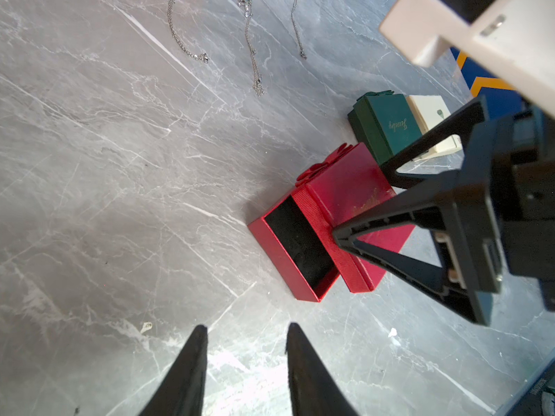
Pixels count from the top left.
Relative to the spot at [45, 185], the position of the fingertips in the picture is lower.
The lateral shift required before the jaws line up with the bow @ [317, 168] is 54mm right.
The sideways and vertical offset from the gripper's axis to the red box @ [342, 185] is 72mm right and 19mm up.
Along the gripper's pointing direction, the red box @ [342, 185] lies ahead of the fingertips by 102mm.
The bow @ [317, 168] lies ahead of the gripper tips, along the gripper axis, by 113mm.
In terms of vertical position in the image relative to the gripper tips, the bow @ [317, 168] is further up.
